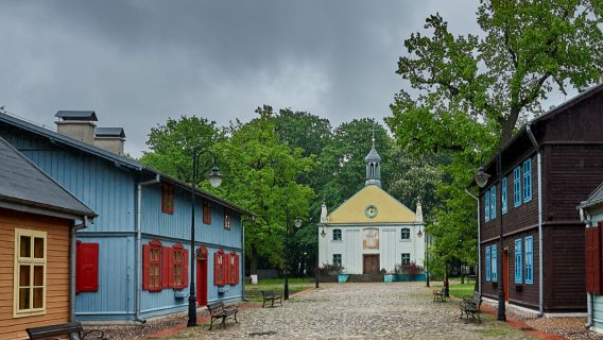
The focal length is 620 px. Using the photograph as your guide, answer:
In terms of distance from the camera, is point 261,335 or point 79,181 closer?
point 261,335

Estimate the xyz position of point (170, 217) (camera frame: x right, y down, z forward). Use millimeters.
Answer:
(-4455, 1654, 22021)

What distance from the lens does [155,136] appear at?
57.3m

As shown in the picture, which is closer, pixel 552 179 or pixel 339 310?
pixel 552 179

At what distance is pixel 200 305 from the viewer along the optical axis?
24.3 m

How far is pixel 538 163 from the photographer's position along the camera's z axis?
712 inches

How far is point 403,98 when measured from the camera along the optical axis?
27.1m

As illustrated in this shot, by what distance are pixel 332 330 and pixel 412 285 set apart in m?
31.0

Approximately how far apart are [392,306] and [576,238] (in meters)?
8.65

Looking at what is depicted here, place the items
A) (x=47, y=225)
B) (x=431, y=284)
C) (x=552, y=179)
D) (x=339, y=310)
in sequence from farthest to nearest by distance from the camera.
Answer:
(x=431, y=284), (x=339, y=310), (x=552, y=179), (x=47, y=225)

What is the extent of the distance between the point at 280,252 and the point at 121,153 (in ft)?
113

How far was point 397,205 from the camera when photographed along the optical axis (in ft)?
182

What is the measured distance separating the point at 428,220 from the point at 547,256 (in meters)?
43.7

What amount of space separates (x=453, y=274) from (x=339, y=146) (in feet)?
67.5

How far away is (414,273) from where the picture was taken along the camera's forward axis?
53.7m

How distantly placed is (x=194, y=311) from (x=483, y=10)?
1871 cm

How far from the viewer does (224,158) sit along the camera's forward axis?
45787 millimetres

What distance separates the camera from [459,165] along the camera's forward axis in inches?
1062

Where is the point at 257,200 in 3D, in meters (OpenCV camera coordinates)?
(-2.95, 2.13, 43.63)

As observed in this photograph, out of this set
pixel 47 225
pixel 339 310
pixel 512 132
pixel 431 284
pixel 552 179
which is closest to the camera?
pixel 47 225

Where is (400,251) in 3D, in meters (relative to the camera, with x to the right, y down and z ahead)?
(8.83, 7.20, 54.43)

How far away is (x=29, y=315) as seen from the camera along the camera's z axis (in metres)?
13.2
